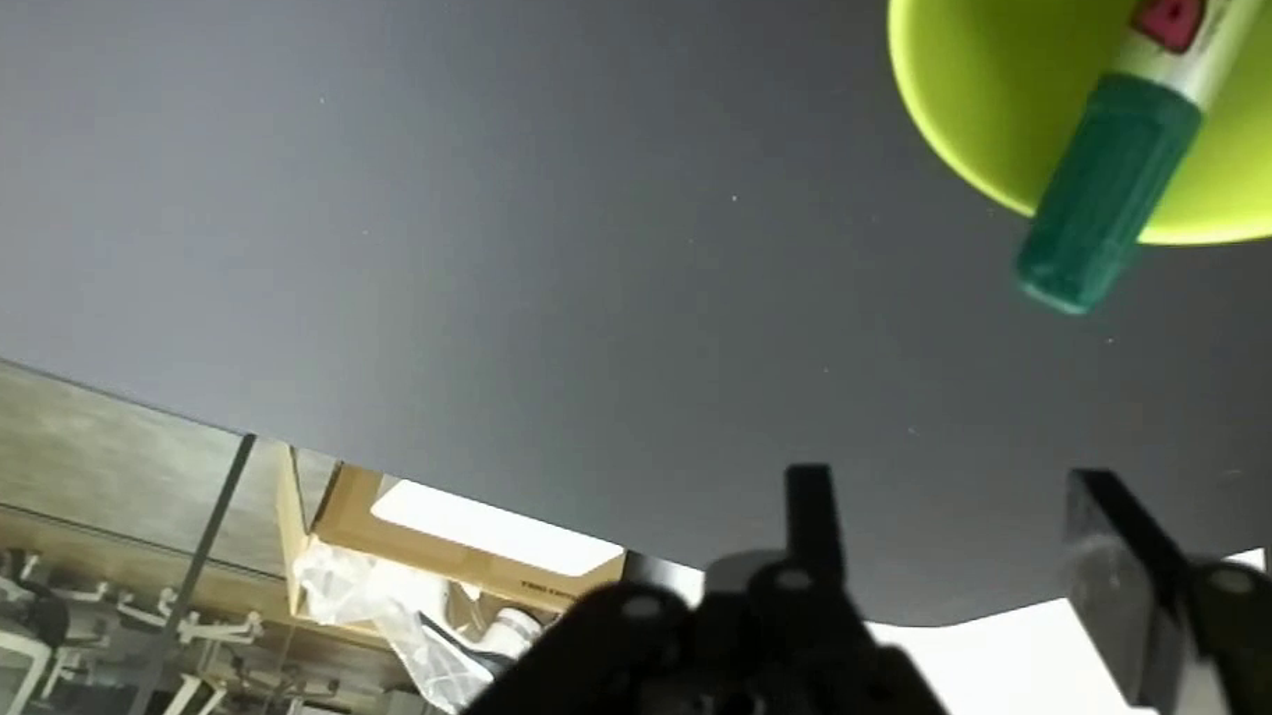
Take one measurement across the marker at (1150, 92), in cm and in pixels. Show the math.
Physical size ≈ 1.6 cm
Edges: (1108, 71), (1201, 119)
Apparent size = √((1201 - 1108)² + (119 - 71)²) = 105 px
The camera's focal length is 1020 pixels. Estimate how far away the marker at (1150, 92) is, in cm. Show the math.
Depth = focal length × physical size / apparent size = 1020 × 1.6 / 105 = 15.5 cm
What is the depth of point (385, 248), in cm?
39.0
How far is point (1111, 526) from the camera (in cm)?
14.7
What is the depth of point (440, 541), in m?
1.772
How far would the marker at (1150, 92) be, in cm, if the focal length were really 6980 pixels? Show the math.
Depth = focal length × physical size / apparent size = 6980 × 1.6 / 105 = 106.4 cm
